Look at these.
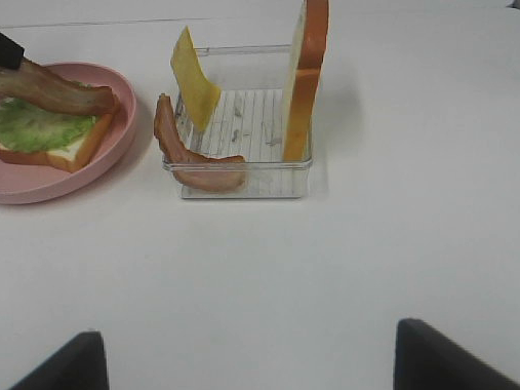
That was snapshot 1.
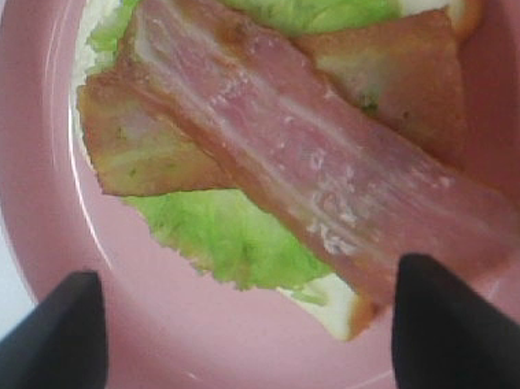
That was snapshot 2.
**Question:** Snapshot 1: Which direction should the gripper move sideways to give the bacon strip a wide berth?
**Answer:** Right

